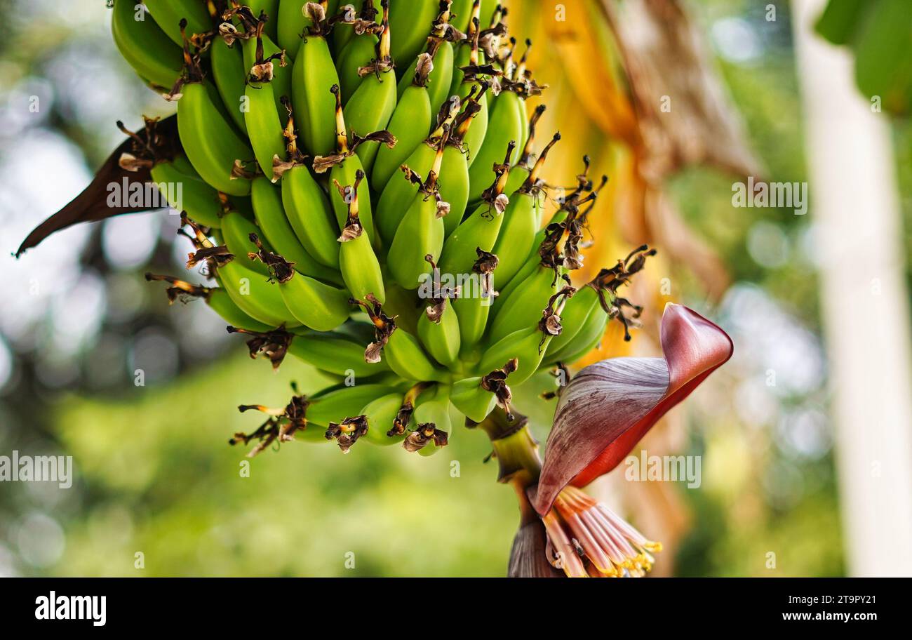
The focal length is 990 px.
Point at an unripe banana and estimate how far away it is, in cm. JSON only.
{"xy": [309, 206], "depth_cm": 69.3}
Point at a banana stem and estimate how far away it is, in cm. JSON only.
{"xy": [513, 450], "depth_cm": 76.0}
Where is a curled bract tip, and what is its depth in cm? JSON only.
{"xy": [626, 401], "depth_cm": 65.1}
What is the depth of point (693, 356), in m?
0.64
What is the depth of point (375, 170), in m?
0.72
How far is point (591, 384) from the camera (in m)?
0.67
